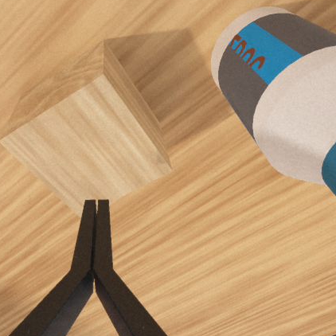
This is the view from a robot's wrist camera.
What's the forward offset of the block at [88, 132] from the fingertips along the tool axis? [cm]
3.4 cm
Which direction and how far sideways to align the fingertips with the block at [88, 132]? [cm]
0.5 cm left
